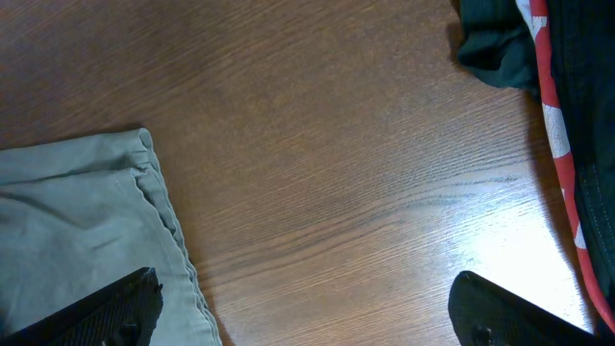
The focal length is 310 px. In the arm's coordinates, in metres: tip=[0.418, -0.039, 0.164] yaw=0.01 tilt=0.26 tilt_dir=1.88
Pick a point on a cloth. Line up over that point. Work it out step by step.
Cloth: pixel (496, 53)
Spot straight below the gripper: (321, 176)
Offset right in the image ≈ 0.126 m
Offset up in the image ≈ 0.096 m
Image right, in the arm's axes = (cos(yaw), sin(yaw)) = (cos(0.01), sin(0.01)) = (1.000, 0.010)
Image up, in the arm's axes = (-sin(yaw), cos(yaw)) = (-0.010, 1.000)
Move = offset right × image right + offset up × image up = 0.126 × (1.000, 0.010) + 0.096 × (-0.010, 1.000) = (0.125, 0.097) m
Target = tip + move = (0.418, -0.039) + (0.125, 0.097) = (0.543, 0.058) m
Length of the move = √(0.125² + 0.097²) = 0.158 m
Lined up to begin with (within 0.02 m)? 0.158 ≥ 0.02, so no
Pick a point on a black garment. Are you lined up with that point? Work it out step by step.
Black garment: pixel (581, 19)
Spot straight below the gripper: (321, 176)
Offset right in the image ≈ 0.161 m
Offset up in the image ≈ 0.110 m
Image right, in the arm's axes = (cos(yaw), sin(yaw)) = (cos(0.01), sin(0.01)) = (1.000, 0.010)
Image up, in the arm's axes = (-sin(yaw), cos(yaw)) = (-0.010, 1.000)
Move = offset right × image right + offset up × image up = 0.161 × (1.000, 0.010) + 0.110 × (-0.010, 1.000) = (0.160, 0.112) m
Target = tip + move = (0.418, -0.039) + (0.160, 0.112) = (0.578, 0.073) m
Length of the move = √(0.160² + 0.112²) = 0.195 m
Lined up (within 0.02 m)? 0.195 ≥ 0.02, so no
